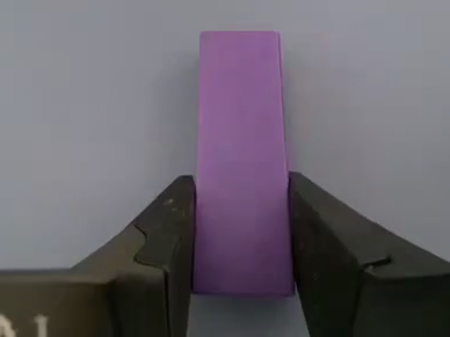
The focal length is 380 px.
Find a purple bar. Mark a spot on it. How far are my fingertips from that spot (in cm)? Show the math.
Where the fingertips would meet: pixel (237, 197), depth ≈ 11.0 cm
Purple bar: pixel (240, 140), depth ≈ 10.3 cm
Forward = object depth − fingertip depth = 10.3 − 11.0 = -0.7 cm
Right of the fingertips ≈ 0.0 cm
Down from the fingertips ≈ -1.7 cm
Distance = √(forward² + right² + down²) = √((-0.7)² + 0.0² + (-1.7)²) = 1.8 cm
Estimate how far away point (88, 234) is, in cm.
11.7
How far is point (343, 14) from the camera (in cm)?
13.9
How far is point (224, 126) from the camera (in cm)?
10.5
